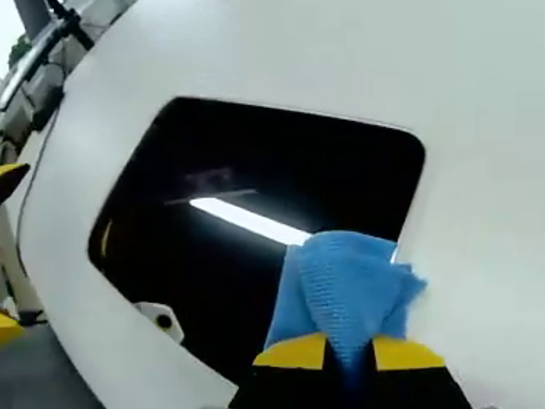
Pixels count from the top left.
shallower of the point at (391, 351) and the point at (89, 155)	The point at (391, 351).
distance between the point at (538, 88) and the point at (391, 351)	7 in.
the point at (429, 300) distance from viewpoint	5 in.
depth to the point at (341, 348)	4 in.
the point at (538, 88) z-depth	5 in.
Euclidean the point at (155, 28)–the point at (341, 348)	20 in.
